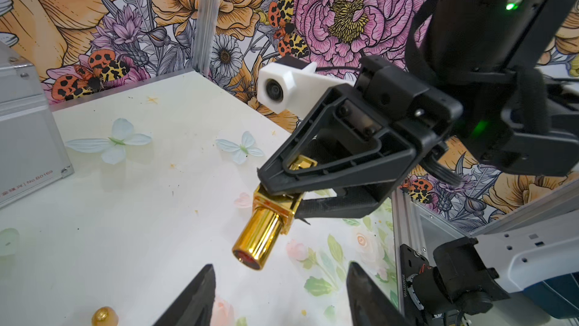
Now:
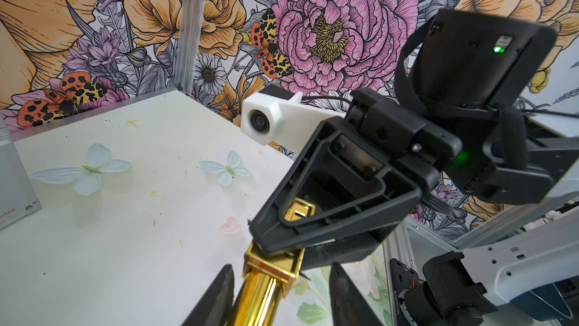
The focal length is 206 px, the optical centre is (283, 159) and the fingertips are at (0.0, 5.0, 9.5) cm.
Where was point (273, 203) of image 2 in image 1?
[279, 156]
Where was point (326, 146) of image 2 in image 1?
[331, 110]
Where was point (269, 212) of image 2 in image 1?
[275, 163]
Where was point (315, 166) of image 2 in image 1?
[320, 128]
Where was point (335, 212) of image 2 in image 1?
[332, 165]
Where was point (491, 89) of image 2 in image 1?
[507, 50]
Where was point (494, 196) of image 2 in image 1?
[513, 164]
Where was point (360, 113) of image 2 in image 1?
[367, 80]
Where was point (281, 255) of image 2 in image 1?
[283, 197]
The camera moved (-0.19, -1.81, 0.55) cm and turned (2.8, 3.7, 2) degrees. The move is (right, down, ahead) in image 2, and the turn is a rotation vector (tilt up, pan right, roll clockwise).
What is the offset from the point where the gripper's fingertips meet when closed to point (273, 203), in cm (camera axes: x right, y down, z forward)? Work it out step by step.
Match in image 1: (279, 156)
Lens distortion: small, but non-square pixels can throw off triangulation
Depth ≈ 10.1 cm
Right of the camera ≈ -0.5 cm
Down from the camera ≈ 2.0 cm
Offset = (right, down, depth) − fingertips = (-0.5, 2.0, 10.1) − (0.0, 5.0, 9.5) = (-0.5, -3.0, 0.6) cm
Between the fingers? no
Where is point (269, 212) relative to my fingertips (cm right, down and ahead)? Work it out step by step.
Match in image 1: (275, 163)
Lens distortion: small
Corrected for the turn = (275, 163) rotated by (-2.8, -3.7, -2) degrees = (262, 174)
Disparity in y = 174 − 212 = -38 px
Pixels from centre = 174 − 159 = 15 px
Depth = (focal length × move down − pixels from centre × move ahead) / disparity = (206 × (-1.81) − 15 × 0.55) / (-38) = (-372.86 − 8.25) / (-38) = -381.11 / (-38) = 10.0 cm
Right of the camera ≈ -0.7 cm
Down from the camera ≈ 2.4 cm
Offset = (right, down, depth) − fingertips = (-0.7, 2.4, 10.0) − (0.0, 5.0, 9.5) = (-0.7, -2.6, 0.5) cm
Between the fingers? no
